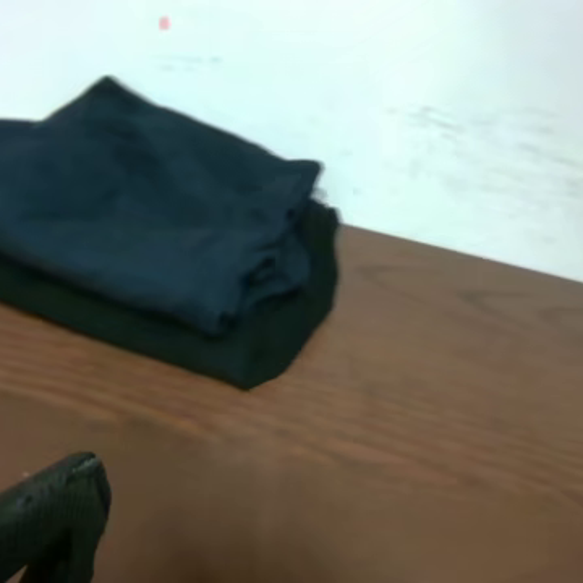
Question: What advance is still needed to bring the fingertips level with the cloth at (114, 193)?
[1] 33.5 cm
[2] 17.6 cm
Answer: 1

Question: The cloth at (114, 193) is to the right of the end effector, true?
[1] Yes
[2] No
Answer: 2

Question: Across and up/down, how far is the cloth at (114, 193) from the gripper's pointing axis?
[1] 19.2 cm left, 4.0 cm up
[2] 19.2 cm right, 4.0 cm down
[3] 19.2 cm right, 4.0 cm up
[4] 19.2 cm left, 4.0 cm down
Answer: 4

